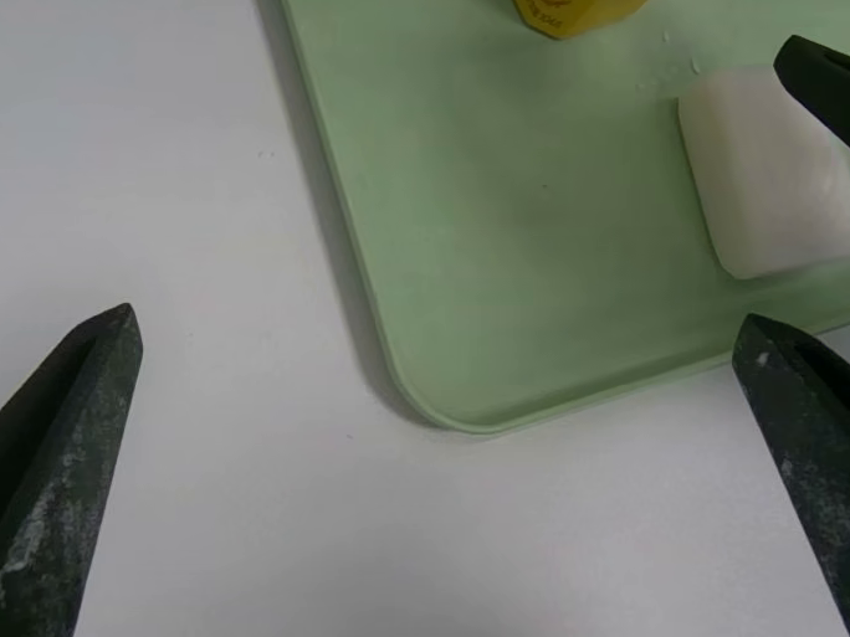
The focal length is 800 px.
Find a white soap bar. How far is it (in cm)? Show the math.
Location: (768, 164)
Edge pixels: (745, 68), (795, 268)
Apparent size = sqrt((795 - 745)^2 + (268 - 68)^2) = 206 px
Actual size ≈ 8.4 cm
Depth = focal length * actual size / apparent size = 800 * 8.4 / 206 = 32.6 cm
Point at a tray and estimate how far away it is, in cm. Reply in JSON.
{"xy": [553, 294], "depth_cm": 31.1}
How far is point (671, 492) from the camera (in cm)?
31.5
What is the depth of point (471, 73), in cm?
31.5
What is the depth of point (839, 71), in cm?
20.4
